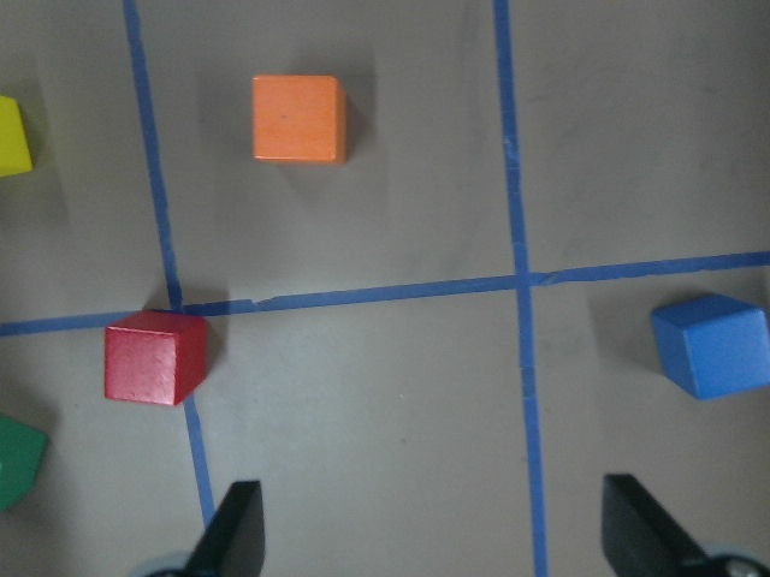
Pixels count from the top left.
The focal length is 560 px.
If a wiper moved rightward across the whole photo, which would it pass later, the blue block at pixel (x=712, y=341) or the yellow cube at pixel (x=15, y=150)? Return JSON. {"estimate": "the blue block"}
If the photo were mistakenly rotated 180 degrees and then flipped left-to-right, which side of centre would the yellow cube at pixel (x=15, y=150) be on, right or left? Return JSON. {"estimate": "left"}
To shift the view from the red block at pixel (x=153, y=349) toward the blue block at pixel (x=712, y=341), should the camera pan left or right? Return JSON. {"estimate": "right"}
